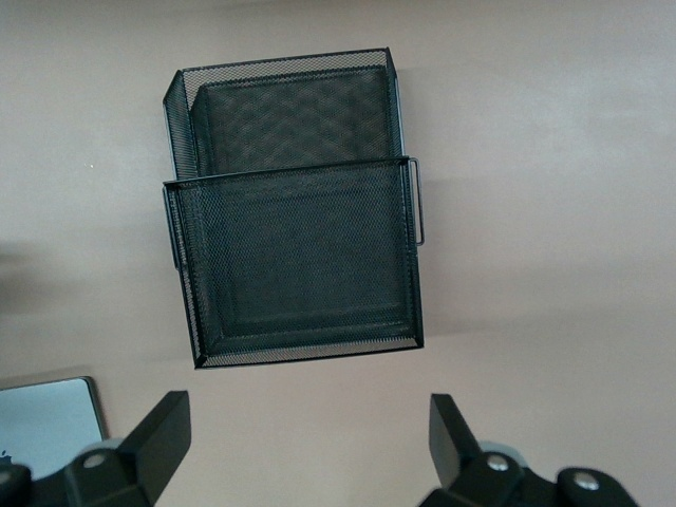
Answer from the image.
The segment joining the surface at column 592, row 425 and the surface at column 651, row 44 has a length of 21 inches.
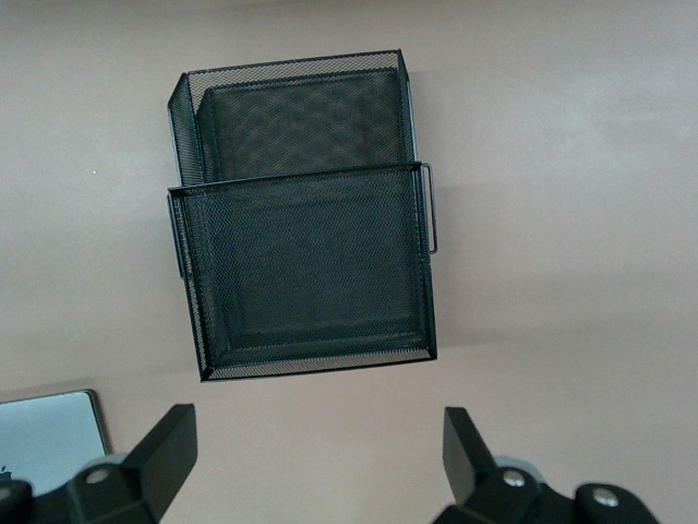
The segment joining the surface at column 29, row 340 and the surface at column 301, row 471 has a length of 17 inches.
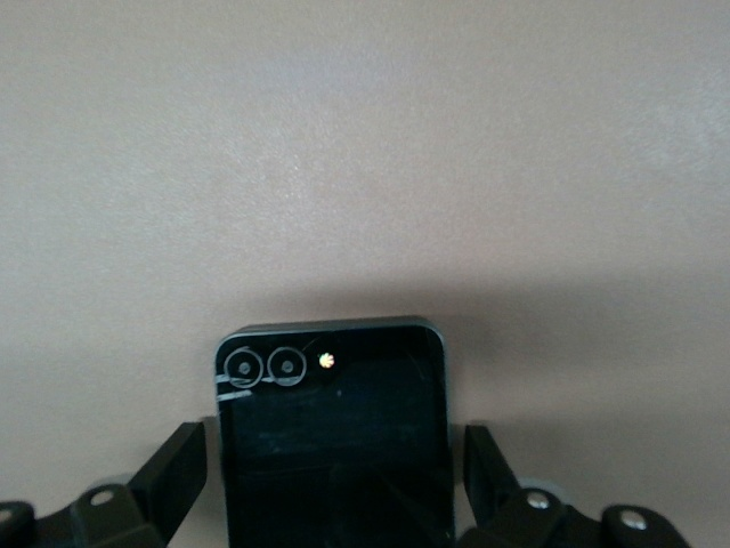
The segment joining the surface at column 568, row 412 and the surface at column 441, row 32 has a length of 5 inches.
